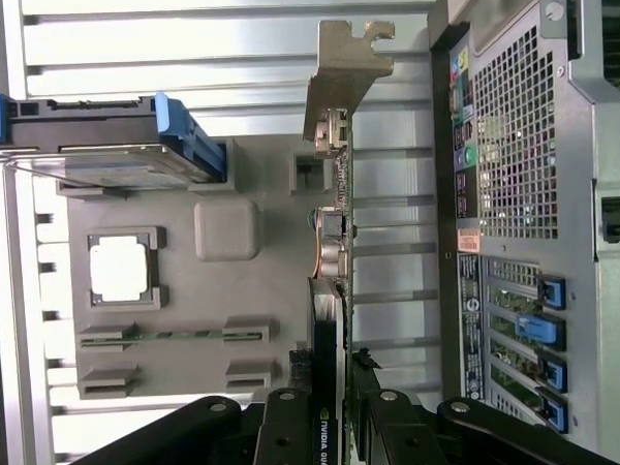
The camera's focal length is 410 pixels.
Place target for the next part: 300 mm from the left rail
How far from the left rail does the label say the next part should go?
300 mm
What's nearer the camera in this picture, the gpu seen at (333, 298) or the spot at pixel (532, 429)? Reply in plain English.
The closer one is the spot at pixel (532, 429).
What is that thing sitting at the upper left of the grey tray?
It looks like a computer drive in a dark caddy with blue ends.
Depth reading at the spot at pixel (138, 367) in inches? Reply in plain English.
12.9 in from the camera.
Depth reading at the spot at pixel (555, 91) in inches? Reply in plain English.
About 7.7 in from the camera.
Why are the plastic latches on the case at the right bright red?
They're blue, not red.
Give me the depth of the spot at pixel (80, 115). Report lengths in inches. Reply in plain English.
7.0 in from the camera.
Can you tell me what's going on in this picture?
A black gripper is holding an NVIDIA graphics card above a grey parts tray, next to a metal computer case.
